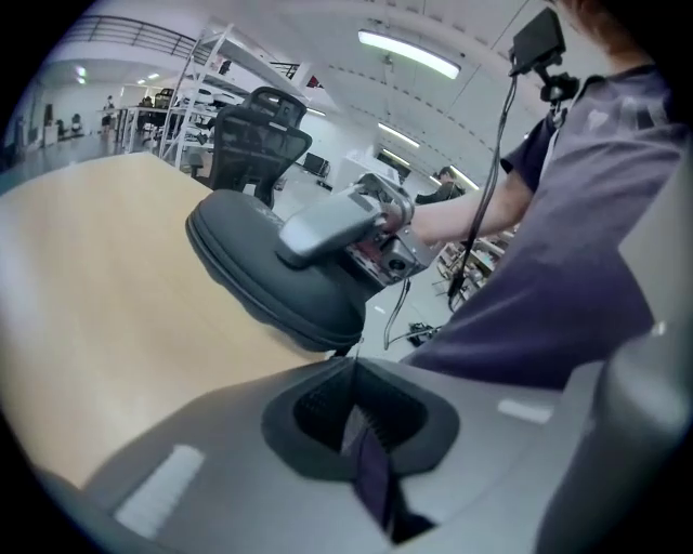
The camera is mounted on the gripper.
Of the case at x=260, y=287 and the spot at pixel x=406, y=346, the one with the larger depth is the spot at pixel x=406, y=346.
